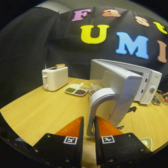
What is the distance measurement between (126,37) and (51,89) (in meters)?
0.888

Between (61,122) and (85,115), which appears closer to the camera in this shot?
(61,122)

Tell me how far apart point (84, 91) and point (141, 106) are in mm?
382

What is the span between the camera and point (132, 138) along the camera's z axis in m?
0.050

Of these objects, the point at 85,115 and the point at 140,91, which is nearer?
the point at 85,115

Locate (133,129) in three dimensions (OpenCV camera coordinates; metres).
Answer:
(0.189, 0.202, 0.200)

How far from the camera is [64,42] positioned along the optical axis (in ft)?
2.541

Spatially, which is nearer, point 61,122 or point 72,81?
point 61,122

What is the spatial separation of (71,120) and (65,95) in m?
0.226

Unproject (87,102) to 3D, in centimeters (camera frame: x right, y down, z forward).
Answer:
(1.8, 11.7, 40.4)

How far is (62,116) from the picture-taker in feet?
0.967

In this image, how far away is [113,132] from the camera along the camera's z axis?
0.250ft

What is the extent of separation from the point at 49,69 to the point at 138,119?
608 millimetres

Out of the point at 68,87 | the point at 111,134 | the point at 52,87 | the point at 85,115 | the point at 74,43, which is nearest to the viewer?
the point at 111,134

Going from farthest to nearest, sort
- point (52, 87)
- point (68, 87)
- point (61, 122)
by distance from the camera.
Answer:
point (68, 87)
point (52, 87)
point (61, 122)

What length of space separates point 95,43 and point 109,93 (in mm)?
777

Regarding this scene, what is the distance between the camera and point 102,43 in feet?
2.209

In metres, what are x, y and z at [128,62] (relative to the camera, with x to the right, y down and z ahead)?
(0.441, -0.256, 0.638)

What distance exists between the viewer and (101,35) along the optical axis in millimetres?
640

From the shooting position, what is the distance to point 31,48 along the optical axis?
613 millimetres

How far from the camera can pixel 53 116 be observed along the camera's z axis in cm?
29.2

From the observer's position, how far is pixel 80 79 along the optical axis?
0.817 m

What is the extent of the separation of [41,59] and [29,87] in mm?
408
